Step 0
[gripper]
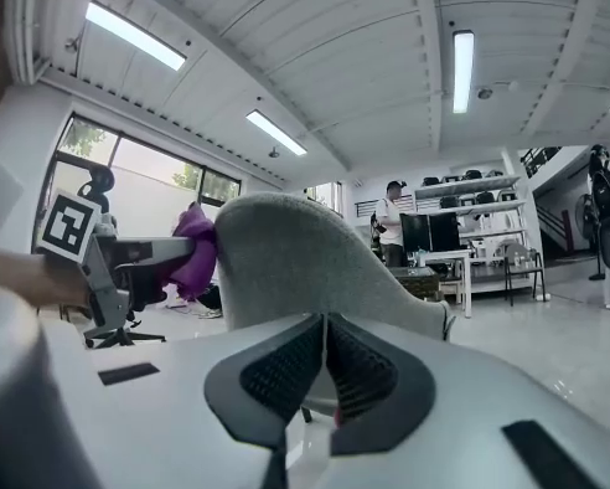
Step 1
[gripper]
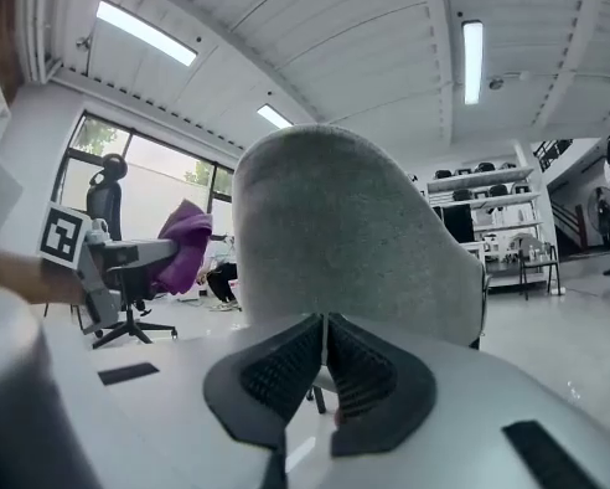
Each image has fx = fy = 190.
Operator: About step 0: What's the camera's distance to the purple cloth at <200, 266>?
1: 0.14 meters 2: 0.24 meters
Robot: 2
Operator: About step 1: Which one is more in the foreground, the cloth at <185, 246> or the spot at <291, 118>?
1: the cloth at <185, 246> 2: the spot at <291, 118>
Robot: 1
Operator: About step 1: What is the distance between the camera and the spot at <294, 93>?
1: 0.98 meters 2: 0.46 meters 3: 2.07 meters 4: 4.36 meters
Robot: 3
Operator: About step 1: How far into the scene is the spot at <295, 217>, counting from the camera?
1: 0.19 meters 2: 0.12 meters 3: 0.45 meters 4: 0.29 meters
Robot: 1
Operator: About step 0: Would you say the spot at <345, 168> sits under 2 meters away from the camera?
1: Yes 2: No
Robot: 2
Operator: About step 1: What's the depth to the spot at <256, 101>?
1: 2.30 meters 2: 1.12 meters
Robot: 1
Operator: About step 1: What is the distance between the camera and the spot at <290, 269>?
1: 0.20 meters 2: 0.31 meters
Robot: 1
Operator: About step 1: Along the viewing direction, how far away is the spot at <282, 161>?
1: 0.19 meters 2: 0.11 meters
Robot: 1
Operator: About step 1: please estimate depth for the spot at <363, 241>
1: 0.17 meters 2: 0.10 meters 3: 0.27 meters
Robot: 1
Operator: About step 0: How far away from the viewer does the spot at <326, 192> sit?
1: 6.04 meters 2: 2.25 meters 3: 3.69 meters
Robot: 1
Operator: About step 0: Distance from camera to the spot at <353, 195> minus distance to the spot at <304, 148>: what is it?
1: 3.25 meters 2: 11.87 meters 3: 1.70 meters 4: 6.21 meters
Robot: 1
